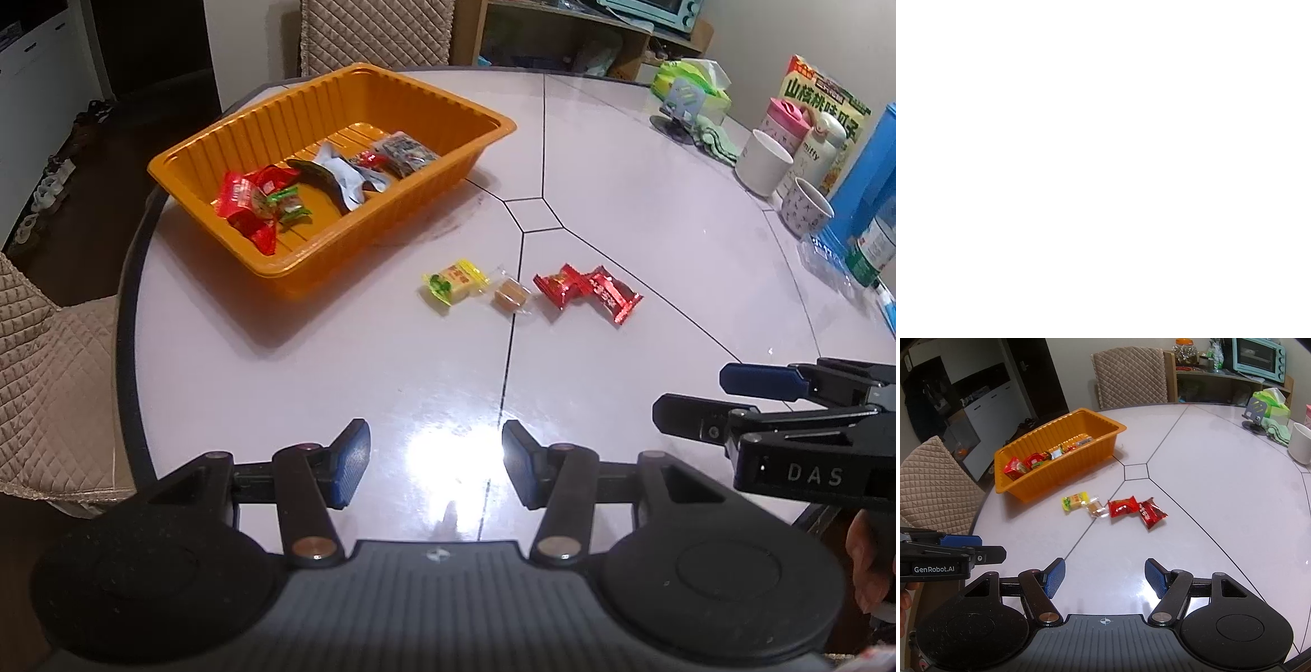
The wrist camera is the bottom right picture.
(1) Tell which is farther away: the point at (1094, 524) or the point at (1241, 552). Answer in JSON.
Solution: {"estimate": "point at (1094, 524)"}
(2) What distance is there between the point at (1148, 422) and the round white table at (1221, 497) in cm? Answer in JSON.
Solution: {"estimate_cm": 32}
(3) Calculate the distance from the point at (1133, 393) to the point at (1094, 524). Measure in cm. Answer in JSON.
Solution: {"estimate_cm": 107}
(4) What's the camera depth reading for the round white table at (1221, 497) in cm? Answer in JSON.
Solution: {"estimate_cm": 28}
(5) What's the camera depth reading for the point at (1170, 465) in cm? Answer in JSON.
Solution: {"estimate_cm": 35}
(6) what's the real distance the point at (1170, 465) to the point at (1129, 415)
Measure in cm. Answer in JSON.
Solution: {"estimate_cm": 29}
